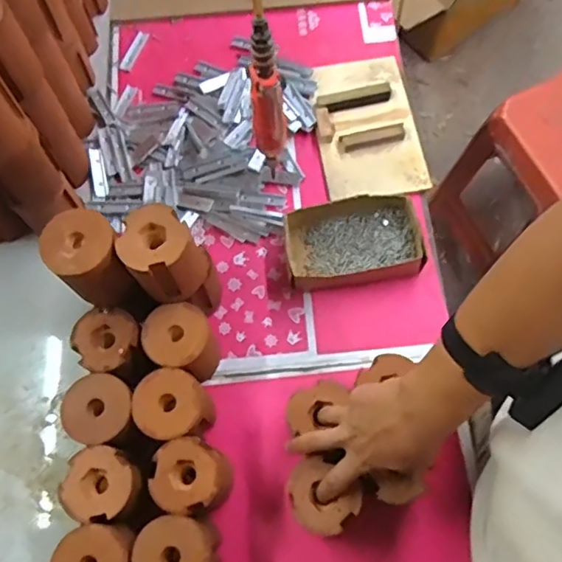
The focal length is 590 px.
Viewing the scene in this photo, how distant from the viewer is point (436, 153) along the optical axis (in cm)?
155.4

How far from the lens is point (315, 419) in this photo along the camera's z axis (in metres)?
0.633

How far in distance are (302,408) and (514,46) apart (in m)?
1.366

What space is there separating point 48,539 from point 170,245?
1.254 feet

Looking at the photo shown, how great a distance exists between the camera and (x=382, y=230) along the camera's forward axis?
78.5 centimetres

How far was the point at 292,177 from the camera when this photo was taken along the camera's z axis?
835 mm

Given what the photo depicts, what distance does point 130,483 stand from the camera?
0.625 m

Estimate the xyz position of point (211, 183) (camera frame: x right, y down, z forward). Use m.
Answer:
(-0.098, -0.138, 0.828)

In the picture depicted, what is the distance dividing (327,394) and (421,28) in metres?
1.188

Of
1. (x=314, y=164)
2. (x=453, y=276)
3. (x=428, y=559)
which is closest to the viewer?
(x=428, y=559)

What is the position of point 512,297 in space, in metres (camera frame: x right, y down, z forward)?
(0.160, 0.011, 0.405)

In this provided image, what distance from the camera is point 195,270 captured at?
25.64 inches

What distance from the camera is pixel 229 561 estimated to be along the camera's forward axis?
662mm

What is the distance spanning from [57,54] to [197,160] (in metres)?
0.221

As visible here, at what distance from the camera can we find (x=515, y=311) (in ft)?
1.342

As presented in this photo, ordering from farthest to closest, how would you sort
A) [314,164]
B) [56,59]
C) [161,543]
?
[314,164]
[56,59]
[161,543]

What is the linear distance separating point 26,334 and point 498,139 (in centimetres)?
88.9

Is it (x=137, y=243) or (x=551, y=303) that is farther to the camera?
(x=137, y=243)

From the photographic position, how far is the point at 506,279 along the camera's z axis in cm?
40.3

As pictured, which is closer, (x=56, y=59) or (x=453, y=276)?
(x=56, y=59)

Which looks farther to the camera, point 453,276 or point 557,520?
point 453,276

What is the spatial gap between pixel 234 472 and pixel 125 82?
601 mm

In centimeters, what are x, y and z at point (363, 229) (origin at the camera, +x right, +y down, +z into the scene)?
(11.1, -6.9, 79.4)
